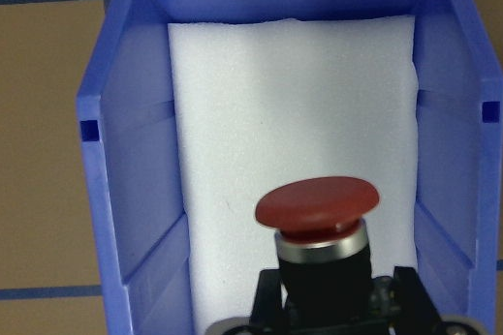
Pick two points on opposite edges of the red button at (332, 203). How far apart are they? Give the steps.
Physical size ≈ 3.8 cm
Edges: (255, 212), (378, 199)
Size in the image = √((378 - 255)² + (212 - 199)²) = 124 px
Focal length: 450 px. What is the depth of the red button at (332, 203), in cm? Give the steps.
Depth = focal length × physical size / size in the image = 450 × 3.8 / 124 = 13.8 cm
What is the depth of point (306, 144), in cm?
32.2
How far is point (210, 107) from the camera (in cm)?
31.7
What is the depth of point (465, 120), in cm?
23.0
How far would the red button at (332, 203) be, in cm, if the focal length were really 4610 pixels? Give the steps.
Depth = focal length × physical size / size in the image = 4610 × 3.8 / 124 = 141.3 cm
